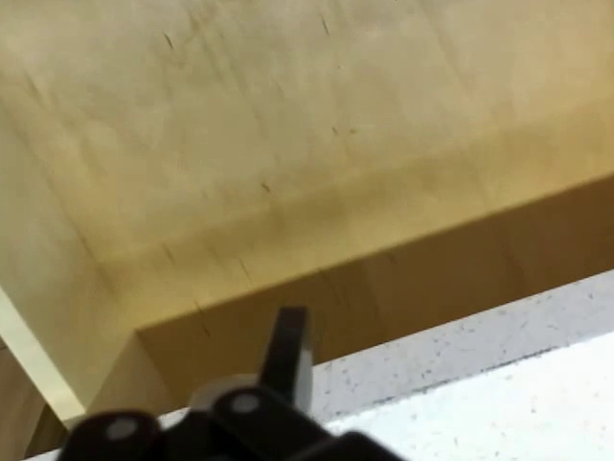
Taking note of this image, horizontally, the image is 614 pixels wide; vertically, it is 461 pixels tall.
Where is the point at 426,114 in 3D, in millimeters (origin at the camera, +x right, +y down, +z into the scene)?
(63, -61, 366)

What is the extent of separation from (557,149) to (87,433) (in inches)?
12.97

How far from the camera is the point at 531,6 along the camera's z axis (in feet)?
1.126

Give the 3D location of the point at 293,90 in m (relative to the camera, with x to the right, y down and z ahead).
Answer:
(-0.006, -0.071, 0.358)

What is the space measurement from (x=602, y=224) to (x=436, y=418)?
0.202m

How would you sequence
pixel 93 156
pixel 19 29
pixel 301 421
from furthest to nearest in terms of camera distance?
pixel 93 156
pixel 19 29
pixel 301 421

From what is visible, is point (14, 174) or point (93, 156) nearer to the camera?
point (14, 174)

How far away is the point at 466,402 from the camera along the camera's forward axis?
0.258 m

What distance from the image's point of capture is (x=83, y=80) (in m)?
0.352

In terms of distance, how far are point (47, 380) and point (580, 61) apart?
0.303 m

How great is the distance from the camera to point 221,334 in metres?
0.422

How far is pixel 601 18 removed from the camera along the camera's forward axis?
0.348 m

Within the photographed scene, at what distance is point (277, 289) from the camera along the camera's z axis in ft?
1.345

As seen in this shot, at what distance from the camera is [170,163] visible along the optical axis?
1.223ft

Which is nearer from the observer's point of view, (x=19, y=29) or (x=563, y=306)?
(x=563, y=306)

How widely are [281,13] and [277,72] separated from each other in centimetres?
2.8

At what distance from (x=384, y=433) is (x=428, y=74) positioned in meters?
0.187

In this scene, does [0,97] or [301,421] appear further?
[0,97]

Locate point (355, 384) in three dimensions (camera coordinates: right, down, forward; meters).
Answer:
(0.019, 0.061, 0.273)

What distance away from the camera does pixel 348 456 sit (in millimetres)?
92

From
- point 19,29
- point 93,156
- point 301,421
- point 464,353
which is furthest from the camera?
point 93,156

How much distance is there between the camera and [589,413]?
0.264m

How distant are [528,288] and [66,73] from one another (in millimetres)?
281
